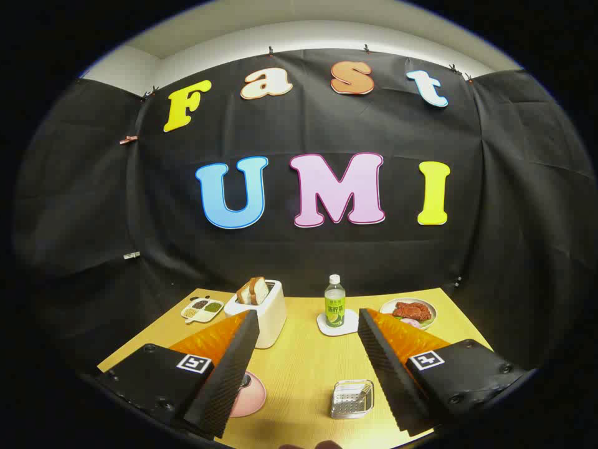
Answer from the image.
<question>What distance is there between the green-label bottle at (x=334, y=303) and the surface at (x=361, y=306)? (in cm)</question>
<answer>21.5 cm</answer>
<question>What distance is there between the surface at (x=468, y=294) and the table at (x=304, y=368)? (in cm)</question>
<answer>88.3 cm</answer>
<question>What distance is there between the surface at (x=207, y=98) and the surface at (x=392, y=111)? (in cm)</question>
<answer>87.0 cm</answer>
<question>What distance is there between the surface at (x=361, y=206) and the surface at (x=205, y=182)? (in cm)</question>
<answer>67.6 cm</answer>
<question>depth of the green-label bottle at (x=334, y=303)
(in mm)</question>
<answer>535 mm</answer>
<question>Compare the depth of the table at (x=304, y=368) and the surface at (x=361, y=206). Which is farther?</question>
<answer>the surface at (x=361, y=206)</answer>
